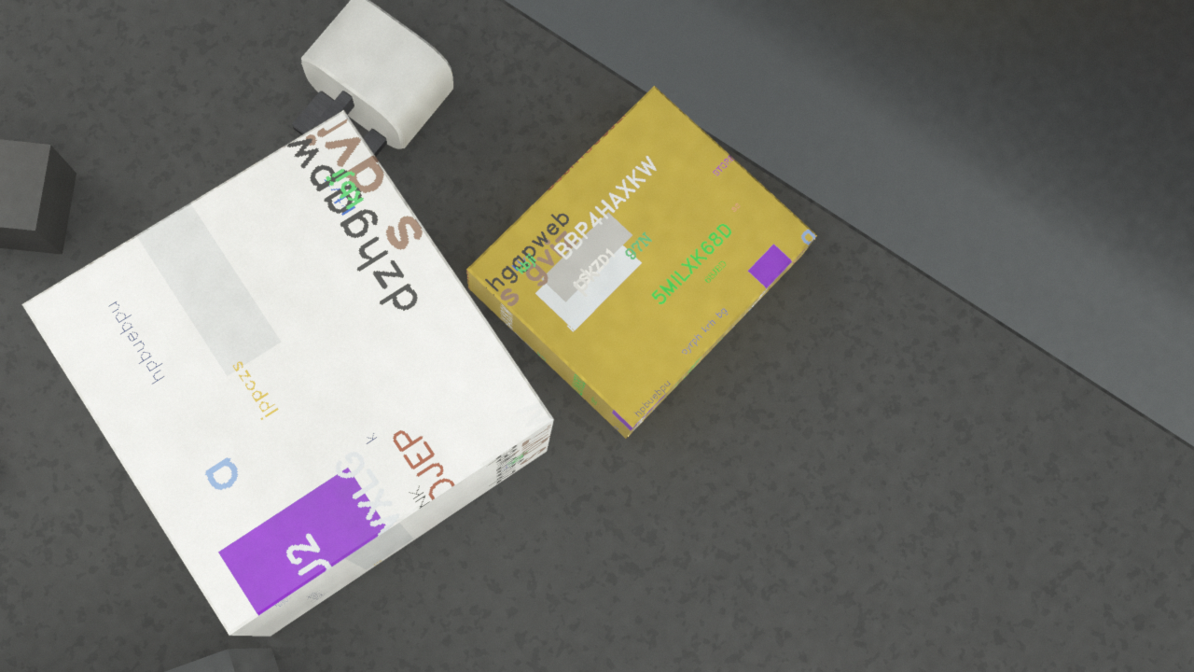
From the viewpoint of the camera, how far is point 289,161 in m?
0.418

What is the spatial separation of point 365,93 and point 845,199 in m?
0.214

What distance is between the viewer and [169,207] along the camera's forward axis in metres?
0.487

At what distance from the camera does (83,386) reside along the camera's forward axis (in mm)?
401

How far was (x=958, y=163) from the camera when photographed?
1.646ft

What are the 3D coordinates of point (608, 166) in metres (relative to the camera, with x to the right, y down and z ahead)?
(0.004, -0.055, 0.471)

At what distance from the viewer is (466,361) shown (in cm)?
41.0

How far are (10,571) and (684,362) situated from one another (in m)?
0.224

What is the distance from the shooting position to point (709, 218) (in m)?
0.470

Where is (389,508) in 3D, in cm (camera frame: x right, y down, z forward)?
(-5.8, 4.8, 40.0)

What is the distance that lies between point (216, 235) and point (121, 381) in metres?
0.049

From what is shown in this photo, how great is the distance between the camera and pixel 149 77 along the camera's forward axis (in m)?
0.496

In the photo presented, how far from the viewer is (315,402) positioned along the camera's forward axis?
40.4cm

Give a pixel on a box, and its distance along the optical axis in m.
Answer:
[292, 378], 0.405 m

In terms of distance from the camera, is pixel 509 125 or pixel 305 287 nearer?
pixel 305 287

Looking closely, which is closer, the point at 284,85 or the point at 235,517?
the point at 235,517

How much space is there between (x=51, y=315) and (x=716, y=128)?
0.961ft

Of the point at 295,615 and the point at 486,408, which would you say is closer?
the point at 486,408
